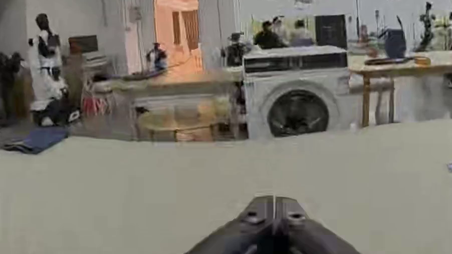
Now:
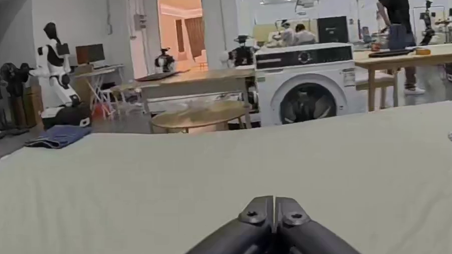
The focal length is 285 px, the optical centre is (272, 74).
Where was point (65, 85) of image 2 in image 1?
[56, 77]
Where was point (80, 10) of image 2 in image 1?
[75, 0]
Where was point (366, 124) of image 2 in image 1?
[361, 144]
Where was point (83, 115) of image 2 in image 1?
[73, 108]
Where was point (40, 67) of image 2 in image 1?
[31, 58]
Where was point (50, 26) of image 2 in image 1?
[42, 17]
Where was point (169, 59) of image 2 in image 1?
[161, 55]
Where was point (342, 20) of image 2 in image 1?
[341, 19]
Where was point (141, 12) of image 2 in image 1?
[137, 4]
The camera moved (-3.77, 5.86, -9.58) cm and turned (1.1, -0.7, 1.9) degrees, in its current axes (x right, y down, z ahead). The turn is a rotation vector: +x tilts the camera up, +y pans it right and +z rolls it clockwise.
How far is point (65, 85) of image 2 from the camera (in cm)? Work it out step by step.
Same point in image 1: (56, 77)
Lens distortion: too large to triangulate
Depth by eye ≈ 336.5 cm
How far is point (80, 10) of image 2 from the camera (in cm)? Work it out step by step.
Same point in image 1: (75, 0)
Lens distortion: too large to triangulate
Depth by eye ≈ 513.7 cm
